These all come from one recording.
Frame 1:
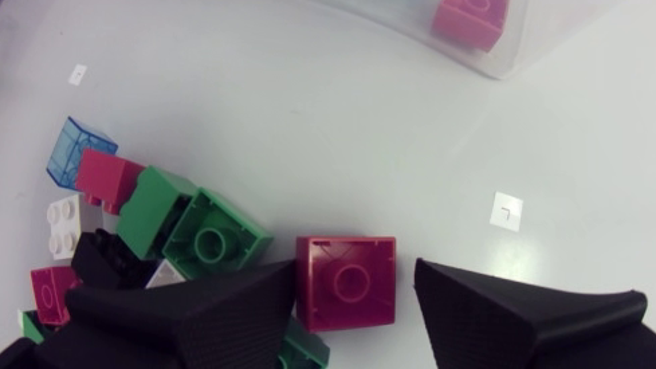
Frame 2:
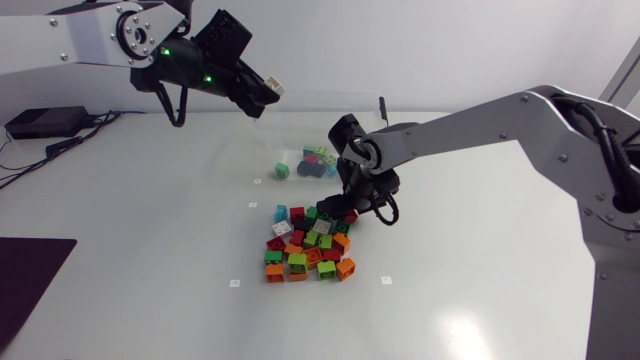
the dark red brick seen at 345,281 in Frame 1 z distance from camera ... 10.8 centimeters.
